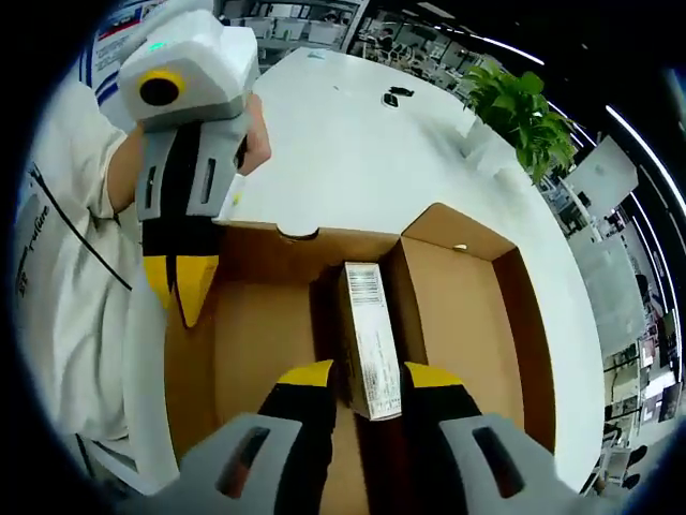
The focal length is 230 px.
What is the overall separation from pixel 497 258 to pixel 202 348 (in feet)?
1.082

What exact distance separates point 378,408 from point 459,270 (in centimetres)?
14.7

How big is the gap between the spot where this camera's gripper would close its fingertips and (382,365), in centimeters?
2.8

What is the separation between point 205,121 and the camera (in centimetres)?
8.3

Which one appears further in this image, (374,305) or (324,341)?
(324,341)

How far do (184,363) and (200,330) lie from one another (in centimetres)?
4.6

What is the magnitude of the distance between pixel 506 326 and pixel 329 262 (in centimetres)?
20.7

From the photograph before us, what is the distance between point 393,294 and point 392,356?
50mm

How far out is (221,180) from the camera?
107 millimetres

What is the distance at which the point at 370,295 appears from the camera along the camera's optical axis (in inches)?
6.96

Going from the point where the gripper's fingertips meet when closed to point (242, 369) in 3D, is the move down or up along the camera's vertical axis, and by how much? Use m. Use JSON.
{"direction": "down", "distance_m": 0.040}

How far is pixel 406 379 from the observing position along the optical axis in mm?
92

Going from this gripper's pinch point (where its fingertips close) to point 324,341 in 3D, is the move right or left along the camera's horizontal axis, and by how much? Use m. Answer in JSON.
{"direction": "left", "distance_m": 0.047}

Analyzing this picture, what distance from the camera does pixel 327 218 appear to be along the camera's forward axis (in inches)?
11.58

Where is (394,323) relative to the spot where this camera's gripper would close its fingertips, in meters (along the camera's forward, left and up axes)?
(0.045, -0.015, 0.007)

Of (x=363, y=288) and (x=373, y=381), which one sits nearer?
(x=373, y=381)

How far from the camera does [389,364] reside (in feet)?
0.494

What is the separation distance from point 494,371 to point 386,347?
0.113 metres

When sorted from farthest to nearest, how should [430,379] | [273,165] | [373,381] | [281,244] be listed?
[273,165], [281,244], [373,381], [430,379]

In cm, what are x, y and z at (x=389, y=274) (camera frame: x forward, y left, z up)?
(18.8, -2.3, -1.0)

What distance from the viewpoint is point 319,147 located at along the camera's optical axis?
386 millimetres

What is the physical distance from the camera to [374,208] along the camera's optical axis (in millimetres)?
338

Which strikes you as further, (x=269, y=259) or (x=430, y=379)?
(x=269, y=259)

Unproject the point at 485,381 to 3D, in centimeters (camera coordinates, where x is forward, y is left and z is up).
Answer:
(15.3, -10.6, -10.3)

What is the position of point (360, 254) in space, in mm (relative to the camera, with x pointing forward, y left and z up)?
(191, 1, 6)

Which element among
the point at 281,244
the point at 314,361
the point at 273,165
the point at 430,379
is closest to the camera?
the point at 430,379

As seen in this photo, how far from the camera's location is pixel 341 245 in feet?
0.582
